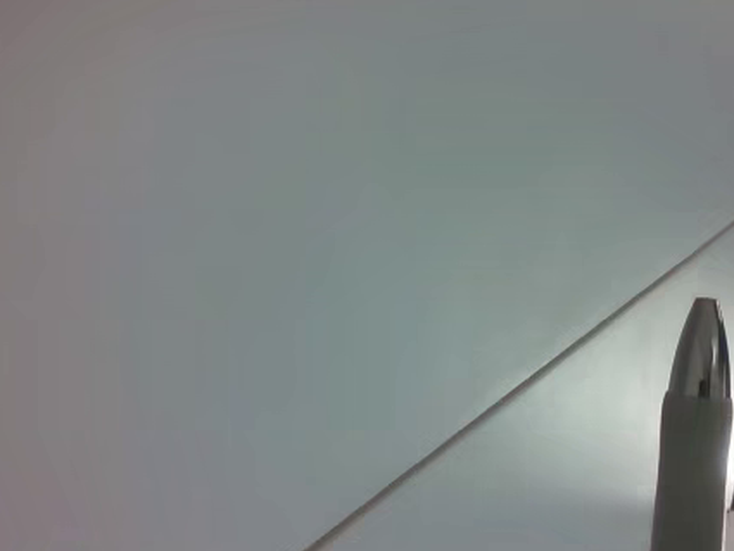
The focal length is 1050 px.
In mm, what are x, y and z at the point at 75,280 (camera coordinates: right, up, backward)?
(-110, -2, -404)

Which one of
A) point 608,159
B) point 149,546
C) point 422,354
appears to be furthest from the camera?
point 608,159

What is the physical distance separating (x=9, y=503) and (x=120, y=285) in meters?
0.096

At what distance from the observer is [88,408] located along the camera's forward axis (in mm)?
430

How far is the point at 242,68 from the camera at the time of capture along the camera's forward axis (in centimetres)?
42.4

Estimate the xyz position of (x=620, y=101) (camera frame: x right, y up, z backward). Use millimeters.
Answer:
(157, 108, -649)

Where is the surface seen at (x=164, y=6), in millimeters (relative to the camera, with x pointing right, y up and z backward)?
(-73, 98, -390)

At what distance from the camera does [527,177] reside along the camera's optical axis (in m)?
0.600

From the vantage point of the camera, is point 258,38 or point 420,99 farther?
point 420,99

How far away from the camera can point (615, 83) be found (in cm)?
63.7

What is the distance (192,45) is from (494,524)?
1.448 feet

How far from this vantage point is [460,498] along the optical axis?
0.674 metres

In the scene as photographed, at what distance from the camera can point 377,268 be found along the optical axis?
52.9cm

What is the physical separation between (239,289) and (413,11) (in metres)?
0.149

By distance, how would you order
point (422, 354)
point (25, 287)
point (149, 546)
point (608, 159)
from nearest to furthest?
point (25, 287), point (149, 546), point (422, 354), point (608, 159)

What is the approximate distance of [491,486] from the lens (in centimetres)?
70.1

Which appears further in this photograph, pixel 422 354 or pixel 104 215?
pixel 422 354

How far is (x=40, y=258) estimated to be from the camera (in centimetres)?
39.1

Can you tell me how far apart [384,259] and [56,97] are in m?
0.202

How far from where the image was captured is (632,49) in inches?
25.16

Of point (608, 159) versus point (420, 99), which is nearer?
point (420, 99)

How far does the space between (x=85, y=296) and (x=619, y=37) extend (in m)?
0.365

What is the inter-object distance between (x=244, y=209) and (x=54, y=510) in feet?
0.480
